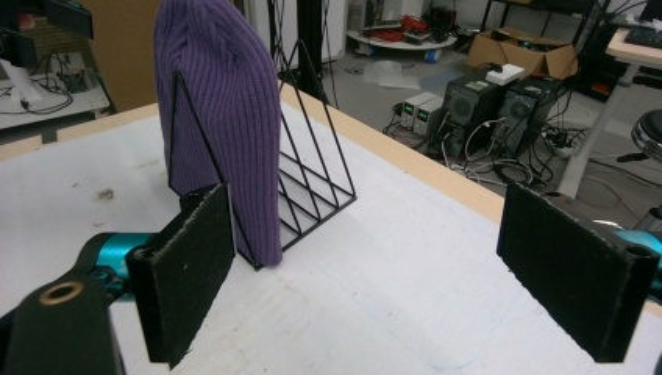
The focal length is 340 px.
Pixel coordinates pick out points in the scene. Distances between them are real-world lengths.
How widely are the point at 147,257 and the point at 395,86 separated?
2423mm

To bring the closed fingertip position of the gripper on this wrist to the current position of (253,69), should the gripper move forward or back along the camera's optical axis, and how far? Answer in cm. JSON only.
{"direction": "forward", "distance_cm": 15.0}

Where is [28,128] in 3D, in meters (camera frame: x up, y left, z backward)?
(0.303, 1.533, -1.714)

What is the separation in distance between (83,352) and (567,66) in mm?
2793

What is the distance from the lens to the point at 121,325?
294 mm

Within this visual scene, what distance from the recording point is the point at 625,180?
1514mm

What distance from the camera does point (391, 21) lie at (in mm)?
2754

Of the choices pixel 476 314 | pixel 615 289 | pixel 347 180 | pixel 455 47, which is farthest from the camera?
pixel 455 47

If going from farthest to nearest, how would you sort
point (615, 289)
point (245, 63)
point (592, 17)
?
point (592, 17) > point (245, 63) > point (615, 289)

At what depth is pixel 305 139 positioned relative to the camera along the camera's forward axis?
54.7 cm

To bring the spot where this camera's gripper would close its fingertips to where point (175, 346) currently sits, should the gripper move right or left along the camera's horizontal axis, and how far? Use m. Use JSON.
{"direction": "left", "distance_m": 0.040}

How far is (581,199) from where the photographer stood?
4.607 ft

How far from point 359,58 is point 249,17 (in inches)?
44.17

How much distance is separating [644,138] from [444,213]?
712mm

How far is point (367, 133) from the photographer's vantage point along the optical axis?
0.594m

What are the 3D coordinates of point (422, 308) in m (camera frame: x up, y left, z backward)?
(-0.111, -0.086, -0.313)

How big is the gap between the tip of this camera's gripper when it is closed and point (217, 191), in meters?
0.045

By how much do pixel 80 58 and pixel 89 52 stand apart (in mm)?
65

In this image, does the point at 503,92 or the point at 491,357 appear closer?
the point at 491,357

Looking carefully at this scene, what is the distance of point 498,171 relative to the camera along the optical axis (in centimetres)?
155.4

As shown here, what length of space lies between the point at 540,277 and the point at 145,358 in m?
0.300

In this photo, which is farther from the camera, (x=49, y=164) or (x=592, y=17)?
(x=592, y=17)

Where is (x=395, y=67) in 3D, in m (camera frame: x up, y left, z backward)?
(0.908, -0.499, -2.552)

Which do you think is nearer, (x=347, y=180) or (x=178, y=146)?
(x=178, y=146)

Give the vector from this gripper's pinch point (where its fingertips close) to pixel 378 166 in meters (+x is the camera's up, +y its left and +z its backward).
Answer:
(0.040, -0.062, -0.380)

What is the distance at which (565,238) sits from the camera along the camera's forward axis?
0.245ft

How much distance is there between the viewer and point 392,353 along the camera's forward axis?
0.281m
